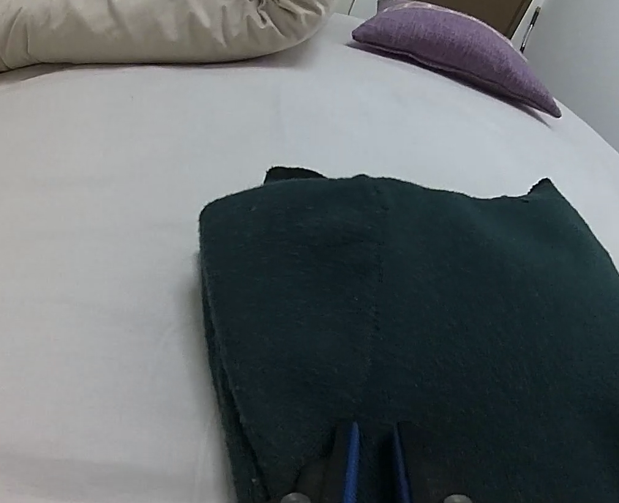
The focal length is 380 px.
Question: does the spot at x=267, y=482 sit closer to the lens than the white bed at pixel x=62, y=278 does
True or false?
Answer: True.

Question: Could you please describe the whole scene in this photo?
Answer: A dark green piece of fabric lies folded on a white bed, with the two fingers of a gripper reaching over it from the bottom edge. Behind it are a puffy beige bundle of bedding and a purple cushion. A pale wall is visible at the upper right.

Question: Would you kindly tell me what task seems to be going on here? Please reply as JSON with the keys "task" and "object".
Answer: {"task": "folding or handling fabric on a bed", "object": "dark green fabric"}

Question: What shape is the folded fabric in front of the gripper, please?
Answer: Roughly rectangular

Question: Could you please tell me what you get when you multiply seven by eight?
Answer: Seven multiplied by eight is fifty-six.

